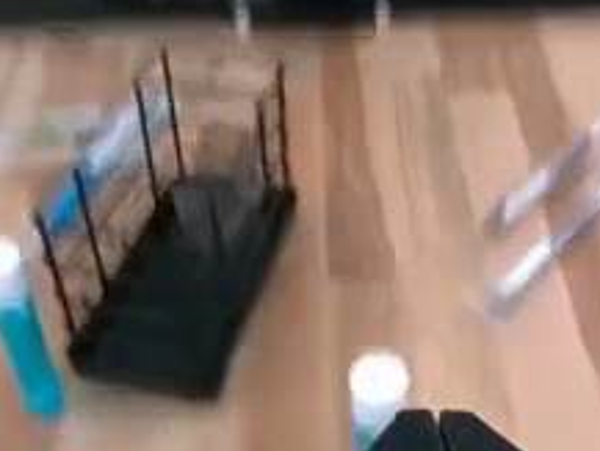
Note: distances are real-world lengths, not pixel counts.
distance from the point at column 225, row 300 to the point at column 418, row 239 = 126 millimetres
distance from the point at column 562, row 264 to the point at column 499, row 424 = 122 millimetres
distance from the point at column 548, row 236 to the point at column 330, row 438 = 189 millimetres
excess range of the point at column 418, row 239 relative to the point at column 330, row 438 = 102 millimetres
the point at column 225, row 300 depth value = 459 millimetres
